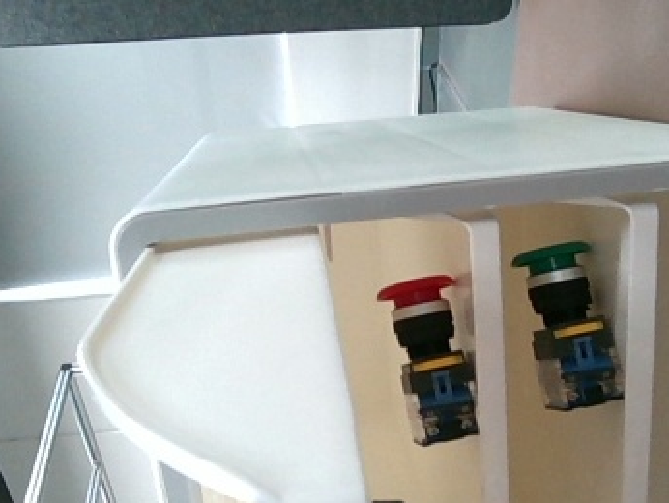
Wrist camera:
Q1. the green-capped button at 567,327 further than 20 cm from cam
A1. Yes

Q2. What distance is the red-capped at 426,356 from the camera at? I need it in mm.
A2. 343 mm

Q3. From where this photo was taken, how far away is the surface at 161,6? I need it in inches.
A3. 103.1 in

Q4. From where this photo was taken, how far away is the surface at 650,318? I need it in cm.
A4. 30.2 cm

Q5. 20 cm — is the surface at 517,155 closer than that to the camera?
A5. No

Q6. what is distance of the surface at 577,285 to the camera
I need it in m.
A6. 0.343 m

